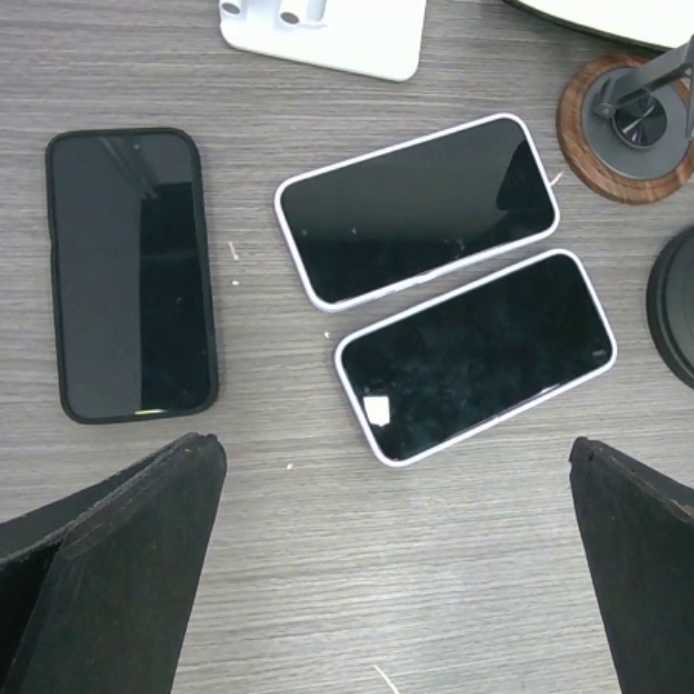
From the camera's own point of view, is the black-cased phone toward its left or right?
1. right 2. left
Answer: 2.
I want a half-size crop that includes the black-cased phone. Which half do I discard, right or left?
1. left 2. right
Answer: 2.
